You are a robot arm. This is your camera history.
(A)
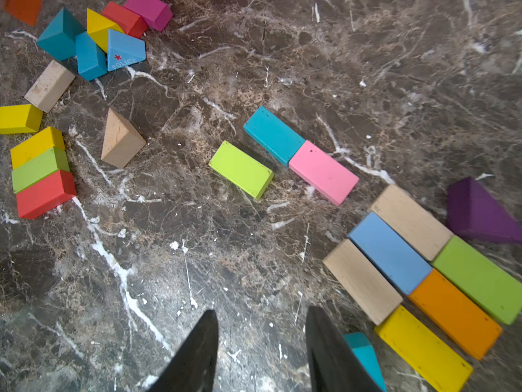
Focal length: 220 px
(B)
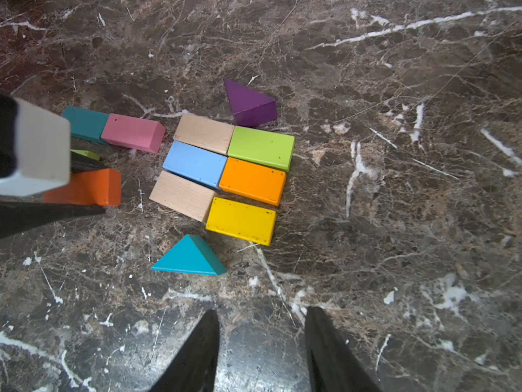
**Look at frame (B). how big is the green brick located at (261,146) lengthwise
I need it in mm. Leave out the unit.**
60

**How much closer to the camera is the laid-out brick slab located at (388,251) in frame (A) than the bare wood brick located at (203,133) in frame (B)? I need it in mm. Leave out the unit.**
38

